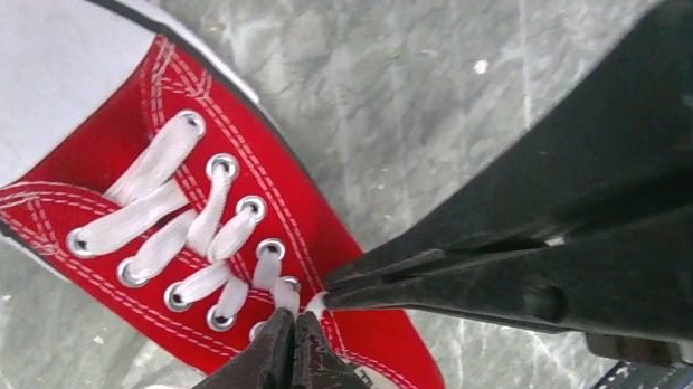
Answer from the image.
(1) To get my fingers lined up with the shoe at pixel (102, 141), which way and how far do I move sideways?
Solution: 5.5cm to the left
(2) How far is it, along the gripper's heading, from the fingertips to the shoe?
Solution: 3.2cm
